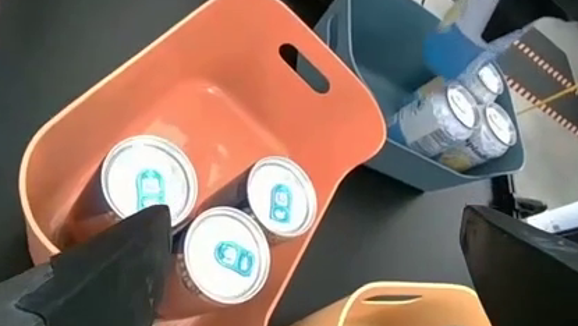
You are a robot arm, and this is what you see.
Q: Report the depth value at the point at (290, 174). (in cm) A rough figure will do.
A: 29 centimetres.
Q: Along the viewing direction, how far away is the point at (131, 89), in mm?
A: 326 millimetres.
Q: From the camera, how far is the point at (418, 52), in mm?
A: 597 millimetres.
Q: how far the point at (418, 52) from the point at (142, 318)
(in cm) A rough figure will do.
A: 57 centimetres.
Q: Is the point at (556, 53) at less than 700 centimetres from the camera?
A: Yes.
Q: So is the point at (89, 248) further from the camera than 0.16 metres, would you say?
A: No.
